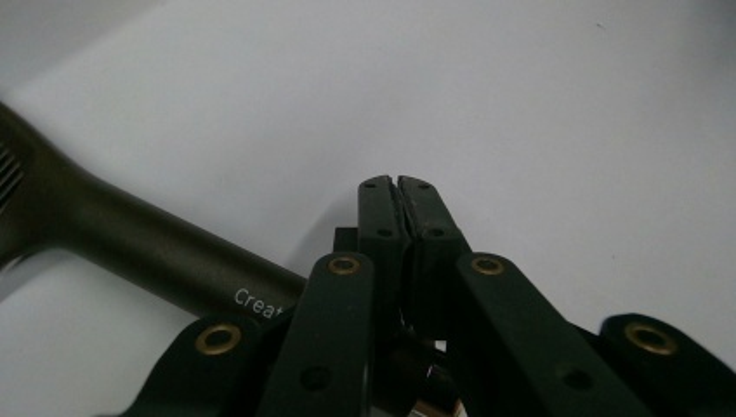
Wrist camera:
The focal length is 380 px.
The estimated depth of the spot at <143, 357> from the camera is 0.090 meters.
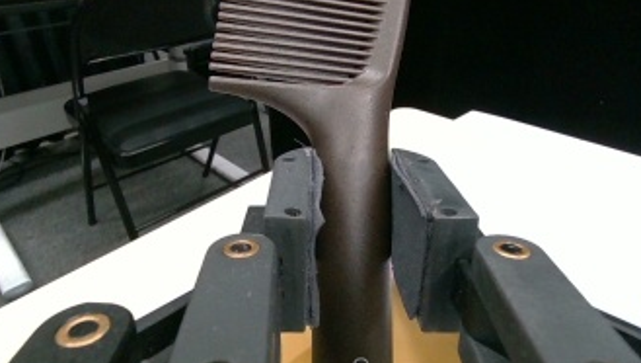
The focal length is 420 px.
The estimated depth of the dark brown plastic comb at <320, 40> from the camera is 0.106 meters.
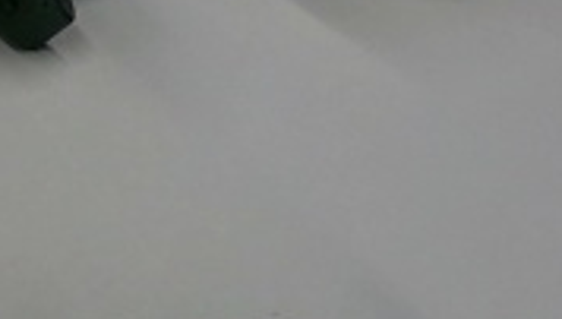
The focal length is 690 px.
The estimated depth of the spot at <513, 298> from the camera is 0.210 meters.
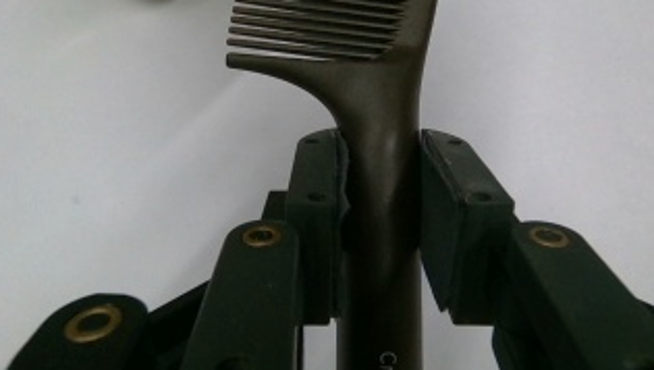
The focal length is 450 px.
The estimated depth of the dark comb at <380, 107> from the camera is 0.093 meters.
